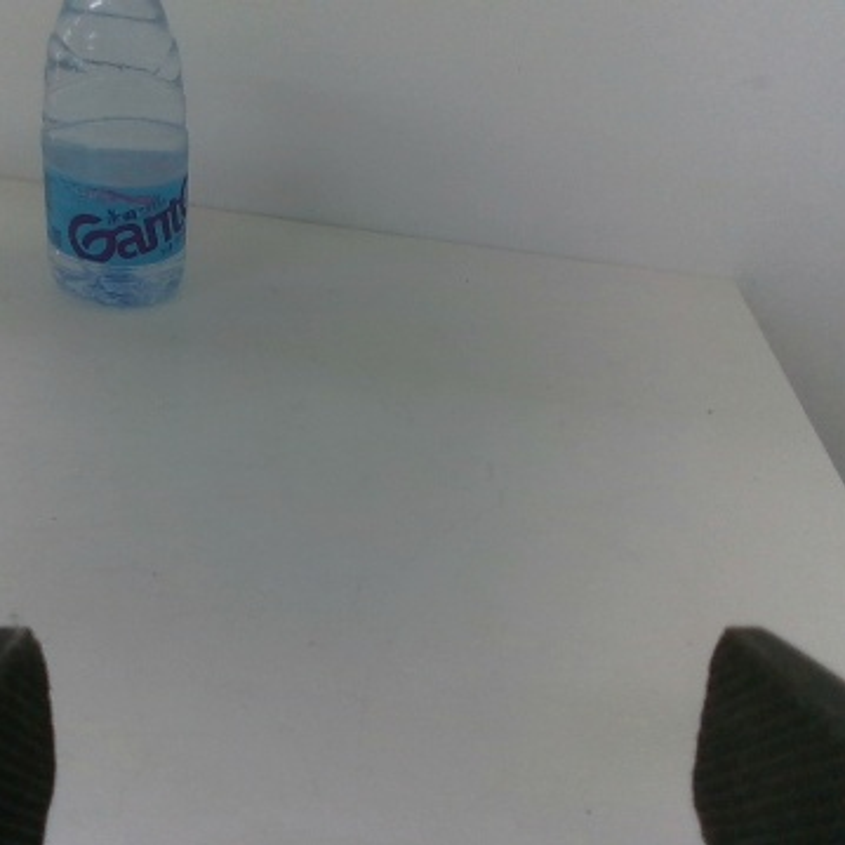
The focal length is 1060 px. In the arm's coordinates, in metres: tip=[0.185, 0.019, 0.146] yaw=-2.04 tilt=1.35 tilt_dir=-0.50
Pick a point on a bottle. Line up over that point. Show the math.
Bottle: pixel (114, 78)
Going straight down, the gripper lands: below the image
Gap right in the image: about -0.090 m
Gap up in the image: about 0.384 m
Image right, in the arm's axes = (cos(yaw), sin(yaw)) = (cos(-2.04), sin(-2.04)) = (-0.452, -0.892)
Image up, in the arm's axes = (-sin(yaw), cos(yaw)) = (0.892, -0.452)
Move = gap right * image right + gap up * image up = -0.090 * (-0.452, -0.892) + 0.384 * (0.892, -0.452) = (0.383, -0.093) m
New position = tip + move = (0.185, 0.019) + (0.383, -0.093) = (0.568, -0.074) m
Length of the move = sqrt(0.383^2 + (-0.093)^2) = 0.394 m
Lined up to begin with (within 0.02 m)? 0.394 >= 0.02, so no
